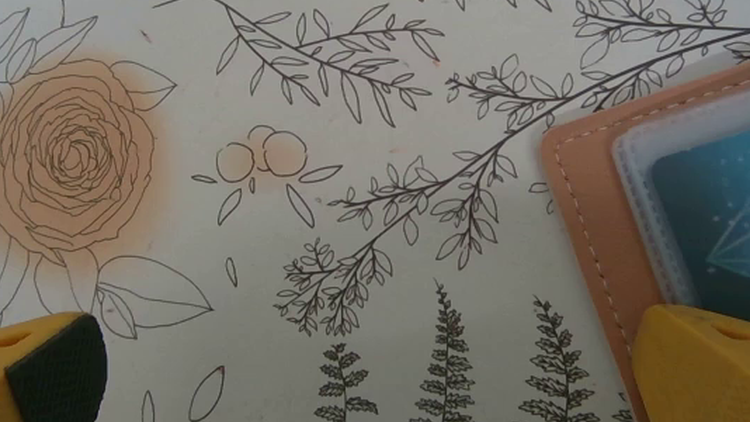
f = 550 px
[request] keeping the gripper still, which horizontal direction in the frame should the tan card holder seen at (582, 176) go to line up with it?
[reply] left
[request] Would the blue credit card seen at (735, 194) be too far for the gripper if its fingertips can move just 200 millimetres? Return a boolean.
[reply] False
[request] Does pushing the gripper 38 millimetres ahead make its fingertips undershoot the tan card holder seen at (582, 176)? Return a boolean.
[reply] False
